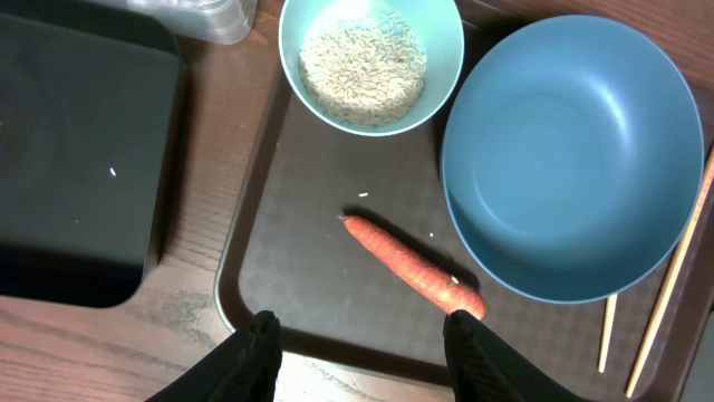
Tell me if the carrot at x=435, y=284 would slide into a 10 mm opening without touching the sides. No
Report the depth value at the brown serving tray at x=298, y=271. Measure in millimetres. About 281 mm
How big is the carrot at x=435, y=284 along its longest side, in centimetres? About 12.5 cm
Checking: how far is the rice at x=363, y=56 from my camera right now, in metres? About 0.261 m
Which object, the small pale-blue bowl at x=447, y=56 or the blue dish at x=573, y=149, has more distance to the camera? The blue dish
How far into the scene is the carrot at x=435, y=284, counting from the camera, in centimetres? About 26.9 cm
